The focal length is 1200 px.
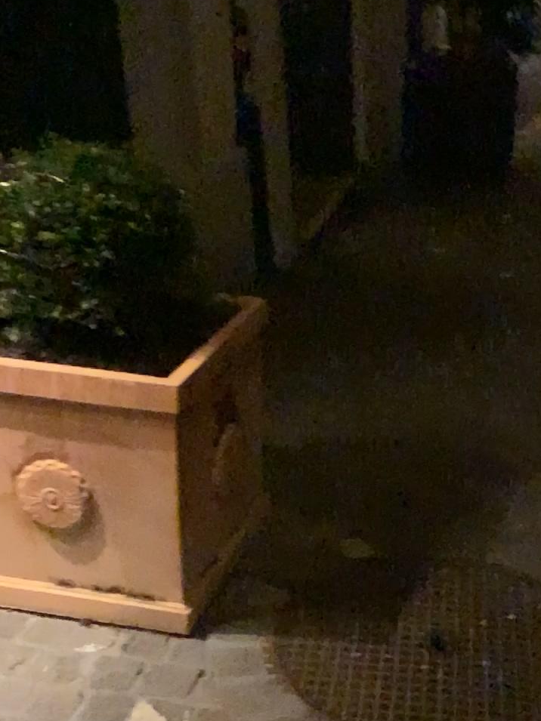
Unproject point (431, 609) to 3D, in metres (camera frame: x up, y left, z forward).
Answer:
(-0.54, -0.34, 2.52)

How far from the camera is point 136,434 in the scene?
2347 millimetres

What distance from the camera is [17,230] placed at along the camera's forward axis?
7.65ft

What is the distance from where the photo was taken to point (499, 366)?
3.94 metres

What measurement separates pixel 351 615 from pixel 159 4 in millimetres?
2472

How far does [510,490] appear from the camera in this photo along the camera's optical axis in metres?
3.03

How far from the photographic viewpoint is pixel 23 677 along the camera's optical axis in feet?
7.52

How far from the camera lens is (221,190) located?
4.45m

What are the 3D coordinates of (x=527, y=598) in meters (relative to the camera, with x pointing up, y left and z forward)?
(-0.52, -0.56, 2.54)

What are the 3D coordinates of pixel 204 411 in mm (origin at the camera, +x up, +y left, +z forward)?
(-106, 135, 2470)

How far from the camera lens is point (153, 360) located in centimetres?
230

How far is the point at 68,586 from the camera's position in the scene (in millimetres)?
2459

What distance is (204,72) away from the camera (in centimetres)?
432
